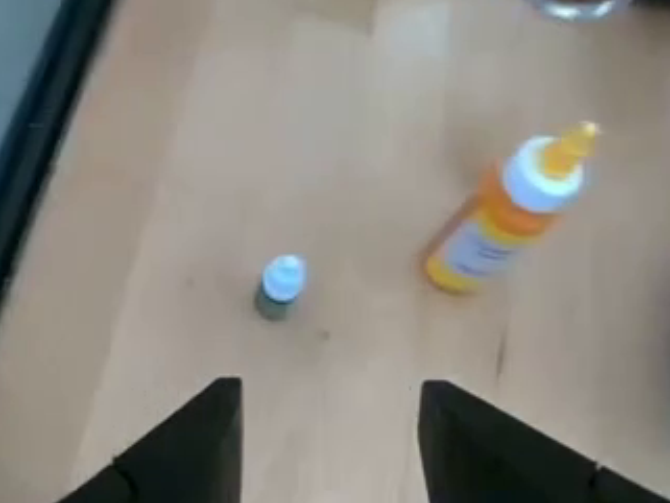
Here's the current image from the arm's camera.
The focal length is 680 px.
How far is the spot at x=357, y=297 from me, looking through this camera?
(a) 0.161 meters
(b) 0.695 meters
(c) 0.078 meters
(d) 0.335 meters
d
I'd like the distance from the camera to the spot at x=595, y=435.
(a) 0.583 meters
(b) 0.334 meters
b
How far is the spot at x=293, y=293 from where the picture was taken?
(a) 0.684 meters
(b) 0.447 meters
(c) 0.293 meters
c
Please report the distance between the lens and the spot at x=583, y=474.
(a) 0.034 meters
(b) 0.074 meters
b
